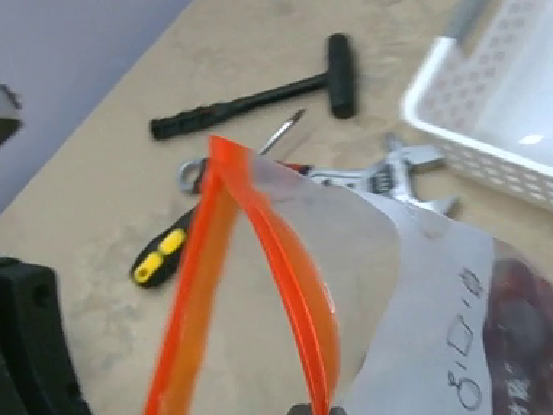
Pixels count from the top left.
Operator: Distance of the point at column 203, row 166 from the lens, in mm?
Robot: Close to 561mm.
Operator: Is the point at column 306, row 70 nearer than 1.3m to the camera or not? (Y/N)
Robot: Y.
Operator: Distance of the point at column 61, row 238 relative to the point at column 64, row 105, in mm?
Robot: Best guess: 153mm.
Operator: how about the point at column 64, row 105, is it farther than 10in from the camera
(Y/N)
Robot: Y.
